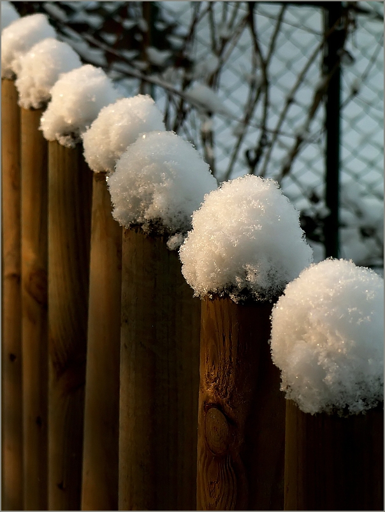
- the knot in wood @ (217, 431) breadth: 0.024m
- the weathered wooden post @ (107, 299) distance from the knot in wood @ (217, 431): 0.315m
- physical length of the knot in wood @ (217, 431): 0.046m
